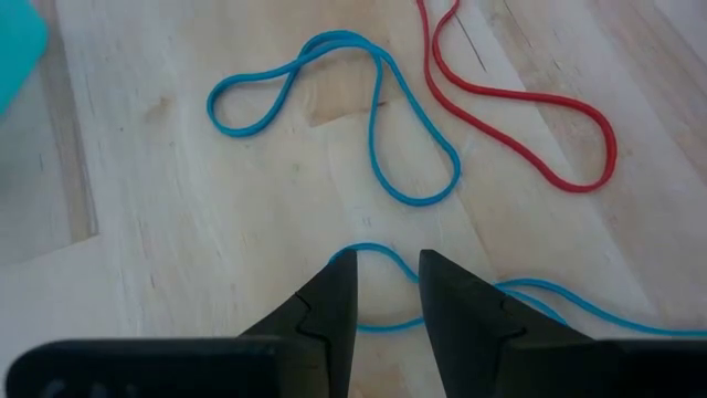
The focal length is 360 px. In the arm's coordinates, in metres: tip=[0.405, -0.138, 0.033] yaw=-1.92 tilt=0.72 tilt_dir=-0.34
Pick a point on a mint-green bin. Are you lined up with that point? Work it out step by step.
Mint-green bin: at (23, 28)
Where the gripper would land if lowered straight down: (385, 275)
Gap right in the image ≈ -0.144 m
Gap up in the image ≈ 0.095 m
Image right, in the arm's axes = (cos(yaw), sin(yaw)) = (cos(-1.92), sin(-1.92)) = (-0.342, -0.940)
Image up, in the arm's axes = (-sin(yaw), cos(yaw)) = (0.940, -0.342)
Move = gap right × image right + gap up × image up = -0.144 × (-0.342, -0.940) + 0.095 × (0.940, -0.342) = (0.139, 0.103) m
Goal = tip + move = (0.405, -0.138) + (0.139, 0.103) = (0.544, -0.035) m
Distance to move = √(0.139² + 0.103²) = 0.173 m
Lined up (within 0.02 m)? 0.173 ≥ 0.02, so no
